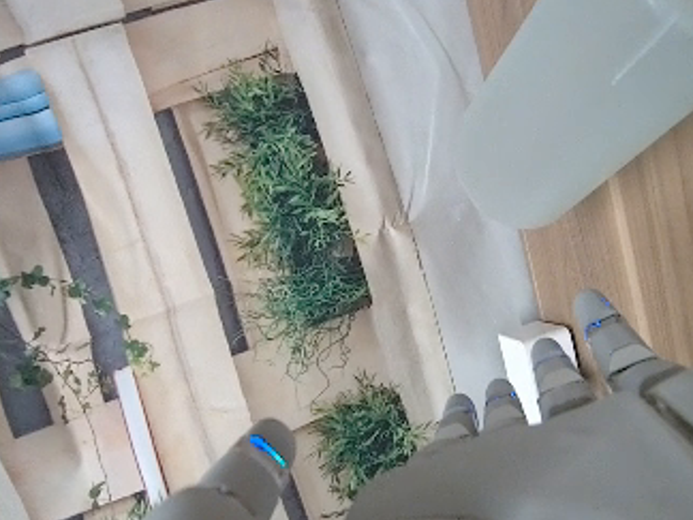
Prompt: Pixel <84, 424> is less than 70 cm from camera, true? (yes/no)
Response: Yes.

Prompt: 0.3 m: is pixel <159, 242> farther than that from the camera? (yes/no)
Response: Yes.

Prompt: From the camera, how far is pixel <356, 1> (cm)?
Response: 47 cm.

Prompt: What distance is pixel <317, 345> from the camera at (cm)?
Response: 44 cm.

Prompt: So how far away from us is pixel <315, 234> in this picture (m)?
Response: 0.45 m.

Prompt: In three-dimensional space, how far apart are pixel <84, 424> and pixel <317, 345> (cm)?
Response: 21 cm.

